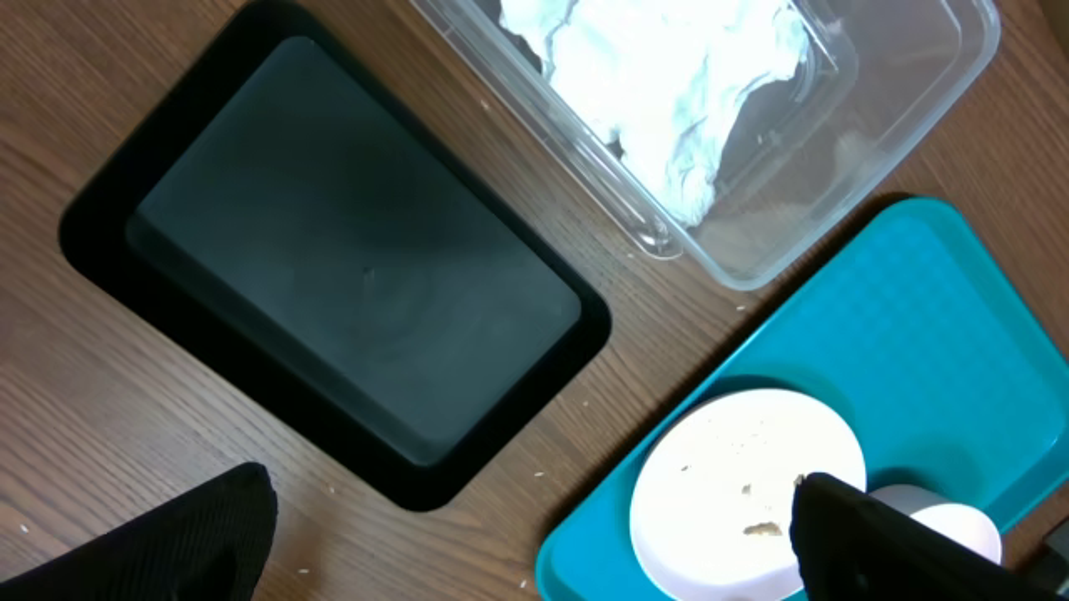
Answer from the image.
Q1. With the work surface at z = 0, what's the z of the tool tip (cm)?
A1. 27.0 centimetres

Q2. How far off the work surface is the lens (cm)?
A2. 35.4 centimetres

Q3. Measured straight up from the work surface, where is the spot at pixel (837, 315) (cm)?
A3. 0.0 centimetres

